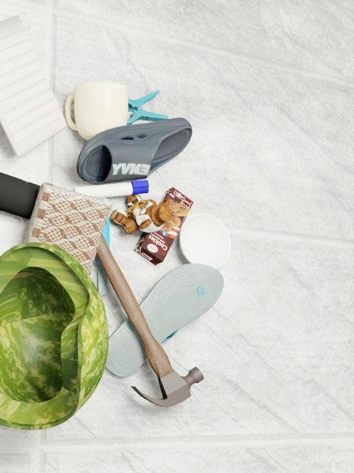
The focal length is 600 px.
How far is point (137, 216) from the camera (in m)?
1.039
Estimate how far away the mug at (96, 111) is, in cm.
109.4
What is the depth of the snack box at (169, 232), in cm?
112.6
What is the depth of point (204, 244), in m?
1.121
